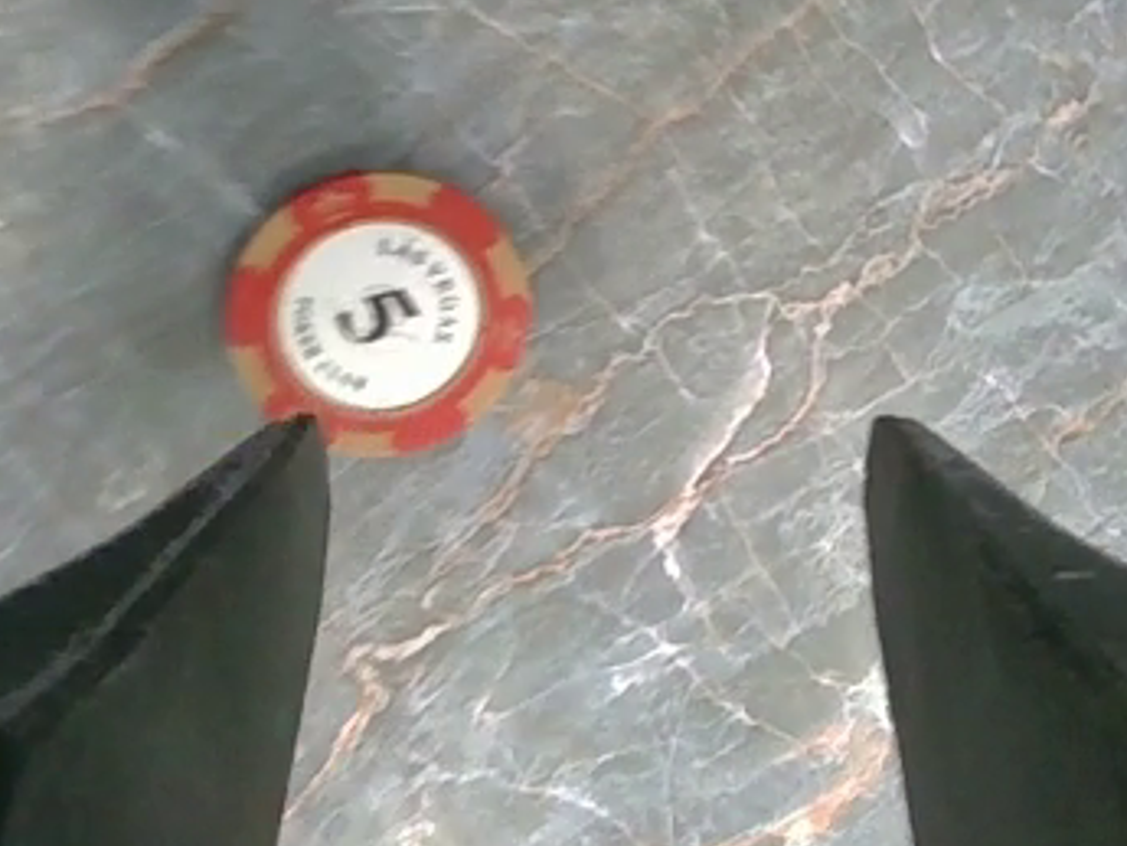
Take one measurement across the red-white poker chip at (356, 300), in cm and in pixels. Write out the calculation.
True size ≈ 3.9 cm
Edge pixels: (248, 246), (511, 377)
Size in the image = sqrt((511 - 248)^2 + (377 - 246)^2) = 294 px
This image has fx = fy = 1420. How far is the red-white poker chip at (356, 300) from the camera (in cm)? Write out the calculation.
Distance = focal length * true size / size in the image = 1420 * 3.9 / 294 = 18.8 cm
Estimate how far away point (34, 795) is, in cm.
7.5
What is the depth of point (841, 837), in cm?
24.0
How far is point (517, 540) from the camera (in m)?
0.206
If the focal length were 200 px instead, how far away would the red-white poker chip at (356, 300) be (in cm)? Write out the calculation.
Distance = focal length * true size / size in the image = 200 * 3.9 / 294 = 2.7 cm
